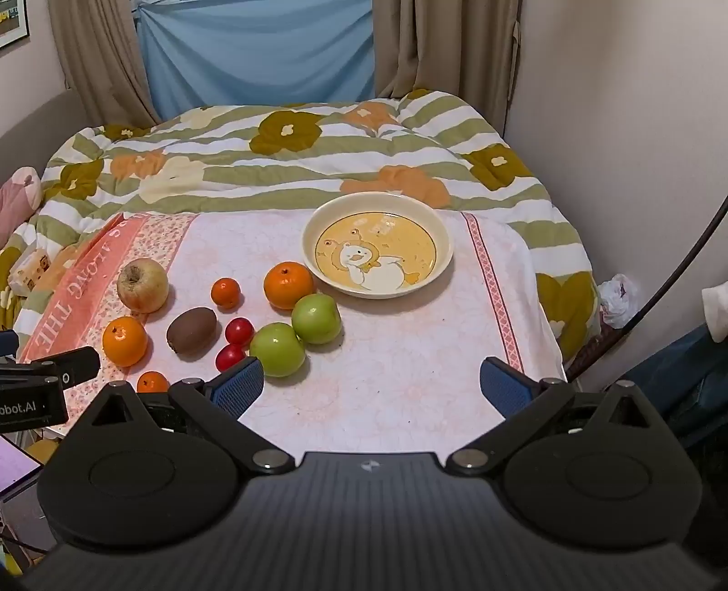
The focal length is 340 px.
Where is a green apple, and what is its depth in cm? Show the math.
Location: (276, 345)
Edge pixels: (261, 328), (294, 372)
Apparent size = √((294 − 261)² + (372 − 328)²) = 55 px
True size ≈ 5.5 cm
Distance = focal length × true size ÷ apparent size = 340 × 5.5 ÷ 55 = 34.0 cm
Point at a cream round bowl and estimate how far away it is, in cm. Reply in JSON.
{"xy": [372, 202], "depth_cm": 50.5}
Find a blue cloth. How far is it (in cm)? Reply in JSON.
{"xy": [205, 52], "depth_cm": 121.0}
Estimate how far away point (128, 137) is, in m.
1.188
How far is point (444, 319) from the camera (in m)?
0.393
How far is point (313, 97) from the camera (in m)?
1.469
